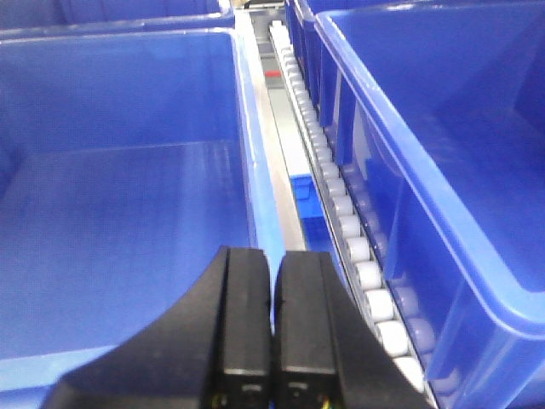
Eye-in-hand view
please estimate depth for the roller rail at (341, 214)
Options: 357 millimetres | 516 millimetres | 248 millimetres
516 millimetres
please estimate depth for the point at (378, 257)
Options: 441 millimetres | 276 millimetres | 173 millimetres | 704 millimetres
441 millimetres
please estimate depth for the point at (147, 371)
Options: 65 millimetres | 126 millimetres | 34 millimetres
65 millimetres
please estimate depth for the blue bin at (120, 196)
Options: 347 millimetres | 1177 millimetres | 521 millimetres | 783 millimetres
521 millimetres
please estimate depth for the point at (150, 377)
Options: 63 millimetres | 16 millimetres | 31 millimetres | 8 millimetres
63 millimetres
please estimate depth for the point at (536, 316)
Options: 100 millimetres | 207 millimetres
207 millimetres
